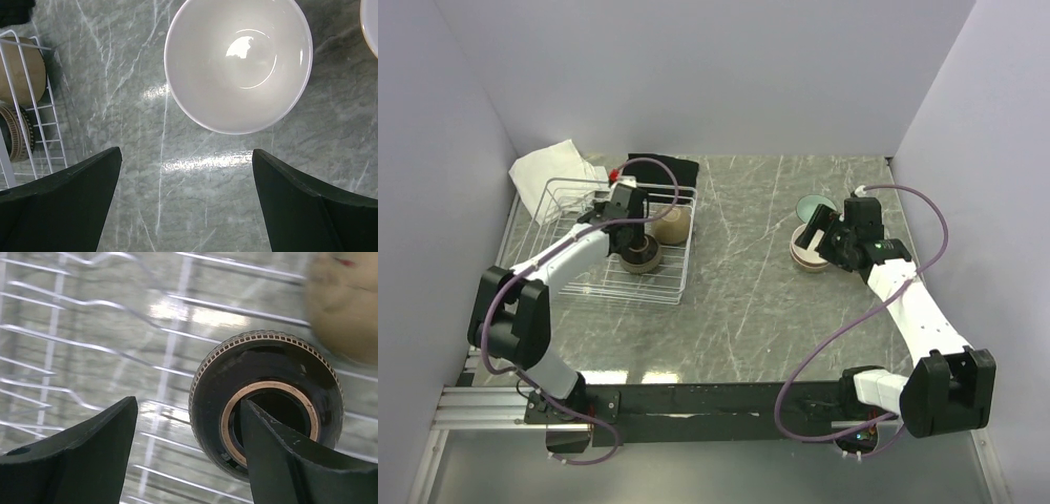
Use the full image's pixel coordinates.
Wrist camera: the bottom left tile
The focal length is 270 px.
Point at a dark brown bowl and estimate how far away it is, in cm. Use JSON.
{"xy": [265, 401], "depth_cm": 14.7}
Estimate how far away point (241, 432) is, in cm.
14.8
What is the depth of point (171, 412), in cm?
25.0
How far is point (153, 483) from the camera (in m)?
0.264
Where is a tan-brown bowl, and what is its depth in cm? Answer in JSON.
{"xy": [364, 281], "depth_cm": 14.2}
